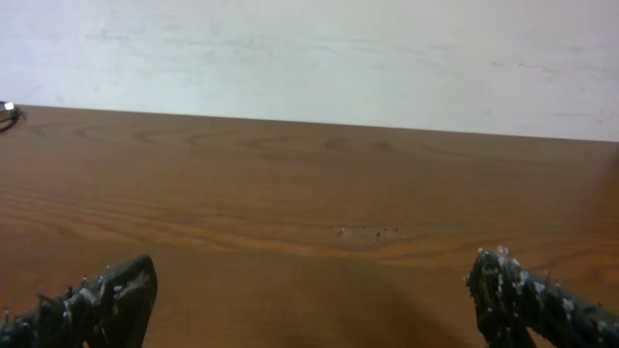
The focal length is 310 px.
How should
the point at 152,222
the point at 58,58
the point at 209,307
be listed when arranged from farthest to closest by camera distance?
the point at 58,58 > the point at 152,222 > the point at 209,307

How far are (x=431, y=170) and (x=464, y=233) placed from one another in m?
0.138

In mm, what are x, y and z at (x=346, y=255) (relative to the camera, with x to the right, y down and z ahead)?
(42, 87, 326)

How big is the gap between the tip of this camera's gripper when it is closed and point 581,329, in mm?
64

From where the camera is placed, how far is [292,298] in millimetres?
281

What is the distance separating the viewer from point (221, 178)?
440mm

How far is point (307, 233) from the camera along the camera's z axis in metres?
0.353

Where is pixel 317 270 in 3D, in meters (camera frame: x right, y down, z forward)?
(0.011, 0.096, 0.309)

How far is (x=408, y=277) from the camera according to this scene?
0.998ft

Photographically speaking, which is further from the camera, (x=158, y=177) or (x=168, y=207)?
(x=158, y=177)

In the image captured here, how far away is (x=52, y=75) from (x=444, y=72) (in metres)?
0.745

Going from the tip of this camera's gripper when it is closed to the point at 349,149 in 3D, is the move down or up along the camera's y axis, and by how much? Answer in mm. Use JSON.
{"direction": "up", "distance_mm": 73}

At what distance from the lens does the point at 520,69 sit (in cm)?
53.8

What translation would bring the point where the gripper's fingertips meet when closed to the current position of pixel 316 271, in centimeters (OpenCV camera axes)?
(1.0, 6.2, 21.3)

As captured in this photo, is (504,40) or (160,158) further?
(504,40)

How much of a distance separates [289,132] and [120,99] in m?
0.353

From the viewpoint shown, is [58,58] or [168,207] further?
[58,58]

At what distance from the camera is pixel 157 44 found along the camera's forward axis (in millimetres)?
564

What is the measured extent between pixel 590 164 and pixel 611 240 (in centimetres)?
20.9

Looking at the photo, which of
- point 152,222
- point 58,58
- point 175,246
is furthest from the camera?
point 58,58

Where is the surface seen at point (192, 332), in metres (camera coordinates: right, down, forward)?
(-0.092, 0.129, 0.251)

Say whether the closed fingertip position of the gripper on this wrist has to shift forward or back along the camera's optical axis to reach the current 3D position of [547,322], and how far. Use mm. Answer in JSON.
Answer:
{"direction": "back", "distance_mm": 29}

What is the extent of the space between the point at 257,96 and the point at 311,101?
104mm

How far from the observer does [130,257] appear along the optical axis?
0.314 metres

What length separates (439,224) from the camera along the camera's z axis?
373 mm

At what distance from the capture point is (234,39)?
0.549 m

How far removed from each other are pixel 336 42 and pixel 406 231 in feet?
1.145
